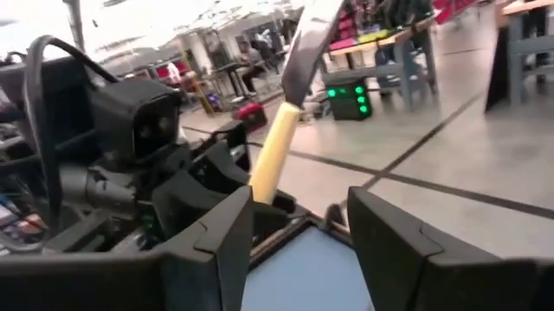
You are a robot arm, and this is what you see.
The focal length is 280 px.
The lateral offset of the yellow handle from the gripper fingertips is 0.6 inches left.
Along the gripper's pointing direction, the yellow handle lies ahead of the fingertips by 2.4 inches.
